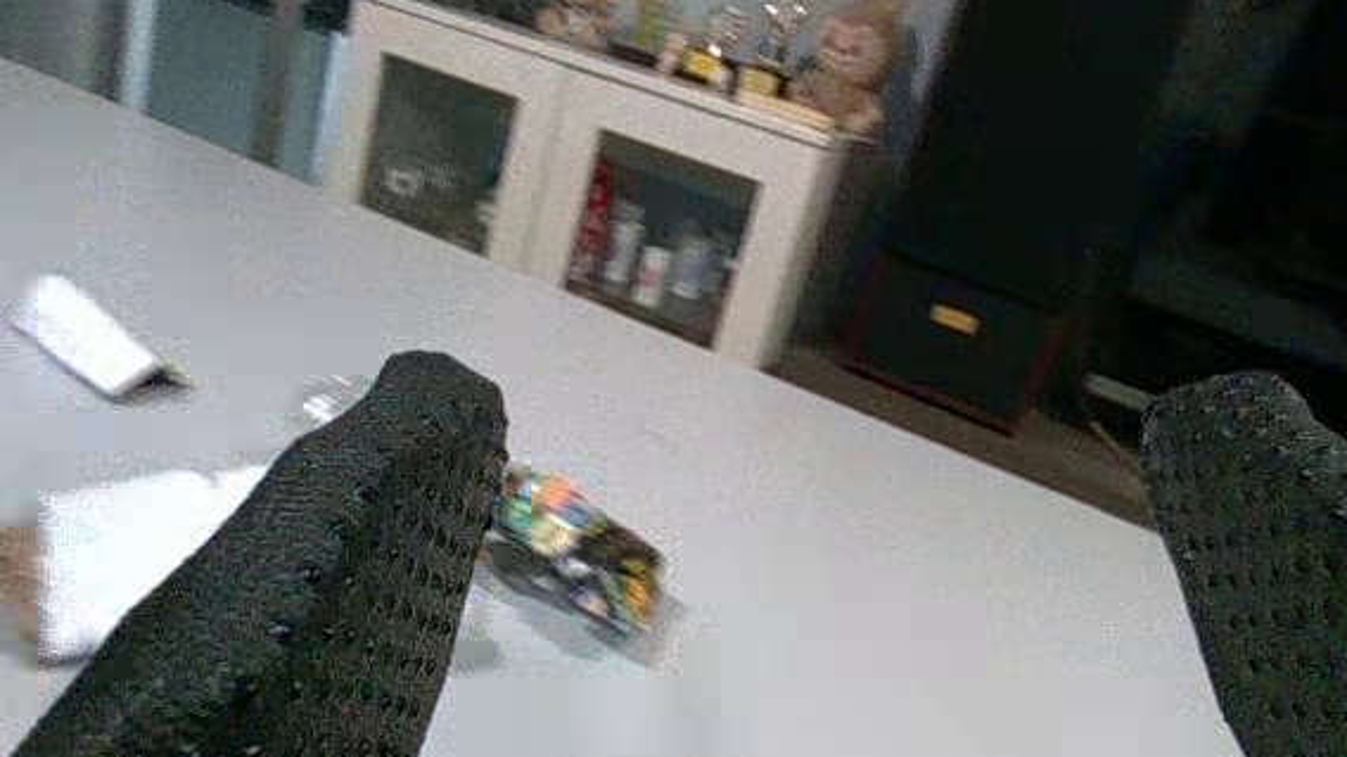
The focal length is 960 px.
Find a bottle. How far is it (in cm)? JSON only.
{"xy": [629, 217], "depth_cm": 132.1}
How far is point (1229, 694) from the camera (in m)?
0.085
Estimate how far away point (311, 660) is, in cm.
6.0
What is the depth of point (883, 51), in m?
1.352
